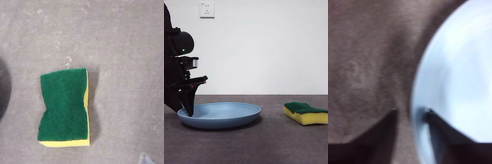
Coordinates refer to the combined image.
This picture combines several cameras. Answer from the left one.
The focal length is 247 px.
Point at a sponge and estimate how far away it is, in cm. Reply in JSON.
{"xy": [64, 107], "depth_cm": 31.8}
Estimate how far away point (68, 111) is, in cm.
31.5
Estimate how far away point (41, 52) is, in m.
0.404
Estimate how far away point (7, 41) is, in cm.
43.8
